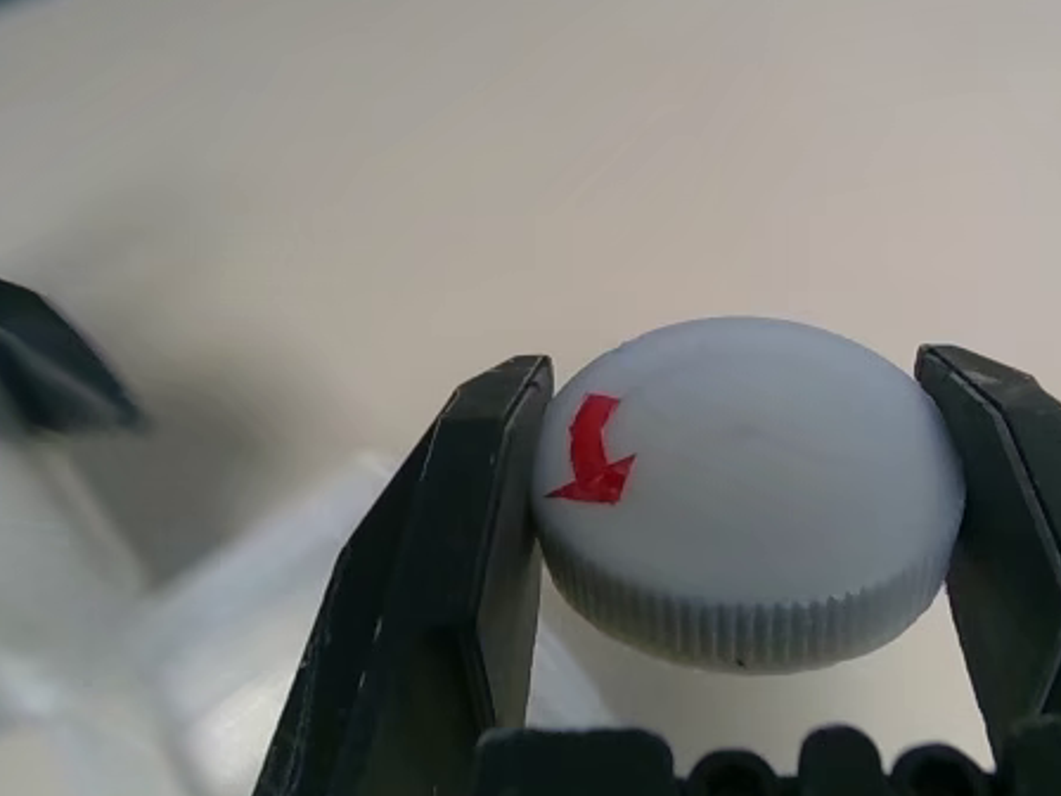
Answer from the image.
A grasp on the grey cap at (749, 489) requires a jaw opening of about 0.048 meters.
